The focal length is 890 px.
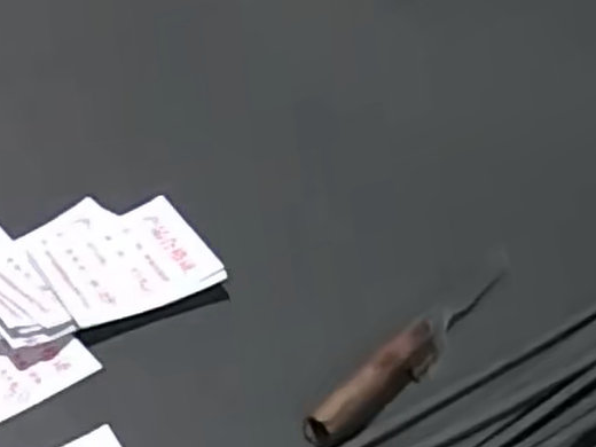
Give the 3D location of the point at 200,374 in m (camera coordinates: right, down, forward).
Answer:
(-0.060, 0.092, 0.535)

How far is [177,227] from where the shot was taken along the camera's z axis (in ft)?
1.887

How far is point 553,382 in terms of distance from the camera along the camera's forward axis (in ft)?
1.813

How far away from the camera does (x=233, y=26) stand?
1.061 meters

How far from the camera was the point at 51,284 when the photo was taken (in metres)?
0.520

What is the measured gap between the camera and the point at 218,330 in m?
0.545

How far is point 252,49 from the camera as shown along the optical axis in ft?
3.642

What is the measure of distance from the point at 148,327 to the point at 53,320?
0.058 metres

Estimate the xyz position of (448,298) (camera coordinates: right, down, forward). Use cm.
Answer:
(9.3, 4.9, 58.3)

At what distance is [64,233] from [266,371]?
0.511 ft

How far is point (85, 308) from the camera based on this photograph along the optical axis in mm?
510

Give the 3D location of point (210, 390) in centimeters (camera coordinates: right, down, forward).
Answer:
(-5.4, 10.2, 53.7)

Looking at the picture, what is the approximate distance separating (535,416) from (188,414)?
0.655 feet

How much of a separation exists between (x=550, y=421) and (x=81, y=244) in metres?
0.298

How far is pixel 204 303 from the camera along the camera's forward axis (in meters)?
0.547

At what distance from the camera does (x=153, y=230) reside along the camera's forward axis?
0.570 m
